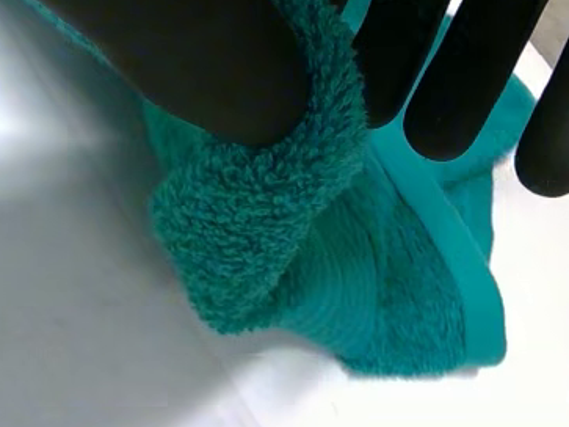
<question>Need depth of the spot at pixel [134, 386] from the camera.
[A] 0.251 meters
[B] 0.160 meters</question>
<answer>B</answer>
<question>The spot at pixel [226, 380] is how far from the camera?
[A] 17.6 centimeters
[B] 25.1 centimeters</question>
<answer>A</answer>
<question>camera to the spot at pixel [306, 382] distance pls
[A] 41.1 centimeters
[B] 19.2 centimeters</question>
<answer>B</answer>
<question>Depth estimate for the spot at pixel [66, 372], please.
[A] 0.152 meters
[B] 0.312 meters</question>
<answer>A</answer>
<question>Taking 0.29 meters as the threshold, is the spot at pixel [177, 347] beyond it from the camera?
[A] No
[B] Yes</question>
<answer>A</answer>
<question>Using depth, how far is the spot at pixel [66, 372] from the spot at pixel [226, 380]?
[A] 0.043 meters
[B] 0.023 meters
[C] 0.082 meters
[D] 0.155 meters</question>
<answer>A</answer>
